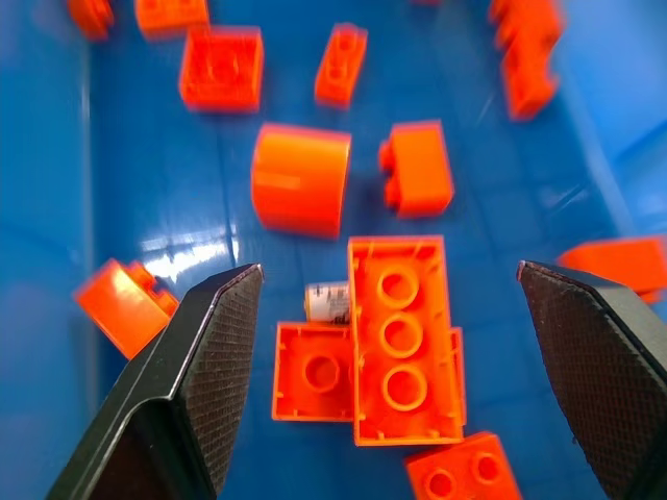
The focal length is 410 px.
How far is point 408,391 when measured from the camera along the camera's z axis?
122mm

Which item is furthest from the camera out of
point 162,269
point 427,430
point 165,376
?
point 162,269

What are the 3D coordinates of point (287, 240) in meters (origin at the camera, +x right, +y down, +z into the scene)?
(-0.017, -0.004, 0.173)

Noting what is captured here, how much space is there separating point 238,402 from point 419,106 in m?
0.162

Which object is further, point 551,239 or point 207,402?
point 551,239

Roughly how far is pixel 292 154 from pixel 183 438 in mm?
105

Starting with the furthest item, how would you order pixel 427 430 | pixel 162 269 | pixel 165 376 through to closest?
1. pixel 162 269
2. pixel 427 430
3. pixel 165 376

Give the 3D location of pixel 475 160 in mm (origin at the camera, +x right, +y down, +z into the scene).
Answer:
(67, -40, 186)

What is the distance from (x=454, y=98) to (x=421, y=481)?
6.44 inches

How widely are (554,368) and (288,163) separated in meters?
0.103

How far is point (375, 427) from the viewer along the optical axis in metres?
0.121

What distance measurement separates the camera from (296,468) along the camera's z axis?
140mm

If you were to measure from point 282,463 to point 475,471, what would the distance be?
0.207ft

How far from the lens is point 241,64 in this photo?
0.608 feet

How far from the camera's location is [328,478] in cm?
13.8

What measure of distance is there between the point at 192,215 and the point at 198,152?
0.030 metres

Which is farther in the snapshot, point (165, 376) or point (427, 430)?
point (427, 430)

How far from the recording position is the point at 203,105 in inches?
7.34

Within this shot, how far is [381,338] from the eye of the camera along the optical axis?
0.123 m

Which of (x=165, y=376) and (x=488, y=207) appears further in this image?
(x=488, y=207)

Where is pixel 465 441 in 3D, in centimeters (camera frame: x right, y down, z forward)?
(4.3, 6.1, 12.9)

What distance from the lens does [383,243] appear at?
5.23 inches

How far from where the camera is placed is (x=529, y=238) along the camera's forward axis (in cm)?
17.4
